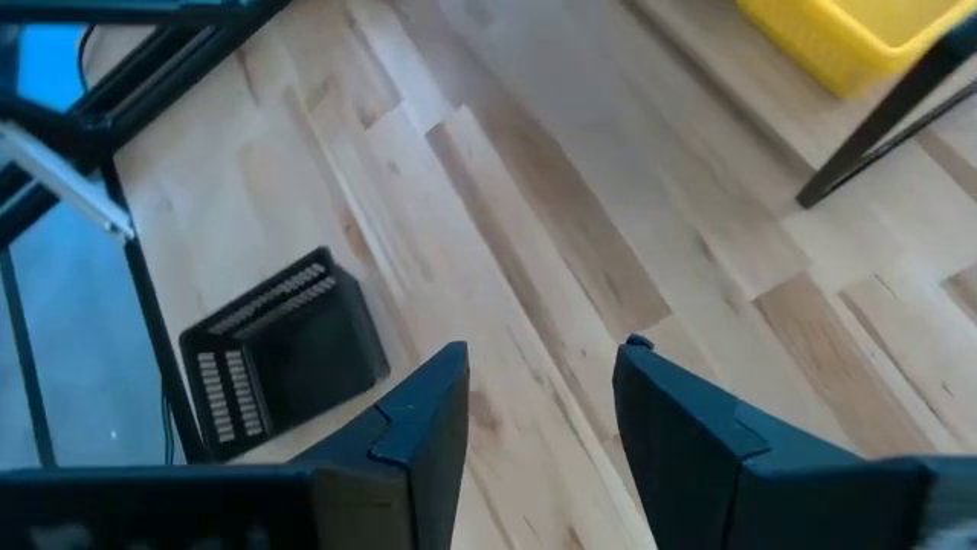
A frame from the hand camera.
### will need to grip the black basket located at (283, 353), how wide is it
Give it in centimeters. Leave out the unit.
15.0

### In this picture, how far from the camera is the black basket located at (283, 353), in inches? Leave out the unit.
16.9

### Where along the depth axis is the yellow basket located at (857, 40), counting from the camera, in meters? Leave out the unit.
0.244

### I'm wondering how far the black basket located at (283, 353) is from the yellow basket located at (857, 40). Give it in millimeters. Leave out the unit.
450

